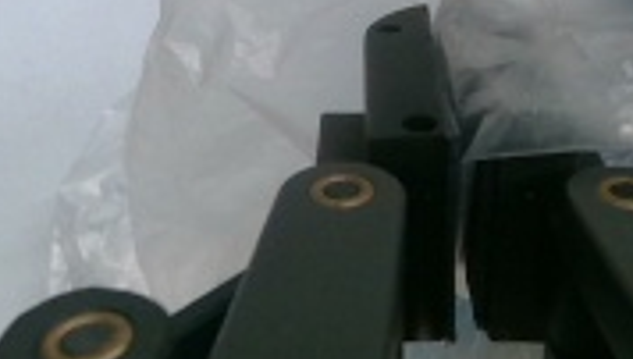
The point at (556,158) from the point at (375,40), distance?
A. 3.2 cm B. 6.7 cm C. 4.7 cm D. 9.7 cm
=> A
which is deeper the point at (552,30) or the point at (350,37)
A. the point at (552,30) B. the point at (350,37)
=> B
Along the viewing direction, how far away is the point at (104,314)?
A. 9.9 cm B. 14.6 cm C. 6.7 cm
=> C
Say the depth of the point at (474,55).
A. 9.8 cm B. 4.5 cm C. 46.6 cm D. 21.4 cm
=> A
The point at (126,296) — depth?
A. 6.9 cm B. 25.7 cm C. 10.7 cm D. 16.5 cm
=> A
